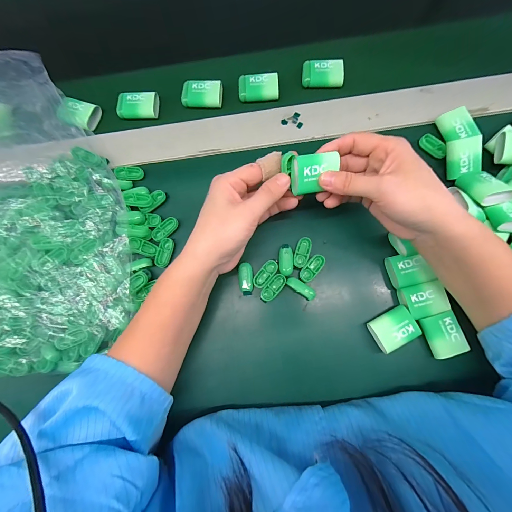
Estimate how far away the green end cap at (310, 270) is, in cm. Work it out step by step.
Edge pixels: (322, 255), (301, 280)
Real size ~ 3.6 cm
Apparent size = sqrt((322 - 301)**2 + (280 - 255)**2) = 33 px
Focal length ~ 260 px
Depth = focal length * real size / apparent size = 260 * 3.6 / 33 = 28.4 cm
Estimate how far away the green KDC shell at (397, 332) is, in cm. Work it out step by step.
Edge pixels: (374, 340), (413, 318)
Real size ~ 4.6 cm
Apparent size = sqrt((413 - 374)**2 + (340 - 318)**2) = 45 px
Depth = focal length * real size / apparent size = 260 * 4.6 / 45 = 26.6 cm
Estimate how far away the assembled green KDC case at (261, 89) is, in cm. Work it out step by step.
Edge pixels: (238, 87), (278, 87)
Real size ~ 5.2 cm
Apparent size = 278 - 238 = 40 px
Depth = focal length * real size / apparent size = 260 * 5.2 / 40 = 33.8 cm
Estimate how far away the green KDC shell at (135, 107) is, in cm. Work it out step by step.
Edge pixels: (116, 106), (159, 105)
Real size ~ 5.6 cm
Apparent size = sqrt((159 - 116)**2 + (106 - 105)**2) = 43 px
Depth = focal length * real size / apparent size = 260 * 5.6 / 43 = 33.9 cm
